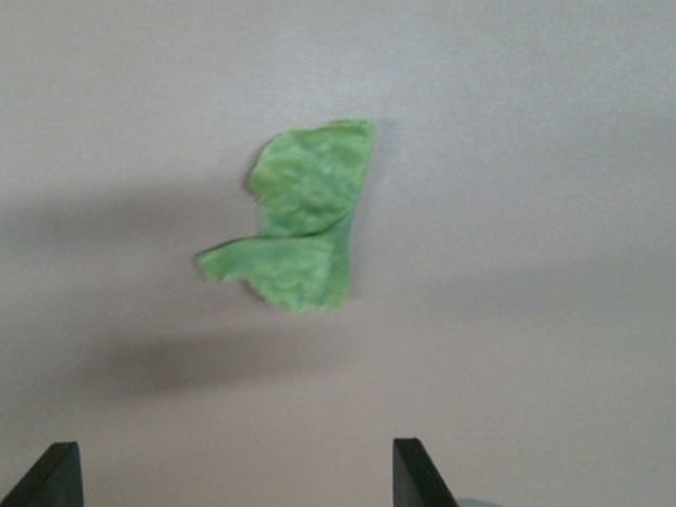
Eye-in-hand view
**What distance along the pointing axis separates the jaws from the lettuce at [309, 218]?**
About 15.0 cm.

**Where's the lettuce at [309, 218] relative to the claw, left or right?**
Right, I think.

